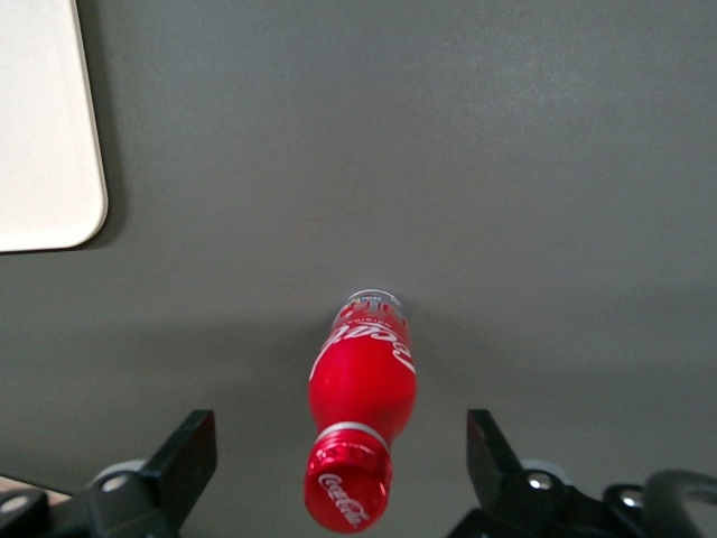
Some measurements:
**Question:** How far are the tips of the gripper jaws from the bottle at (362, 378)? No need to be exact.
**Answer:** 2cm.

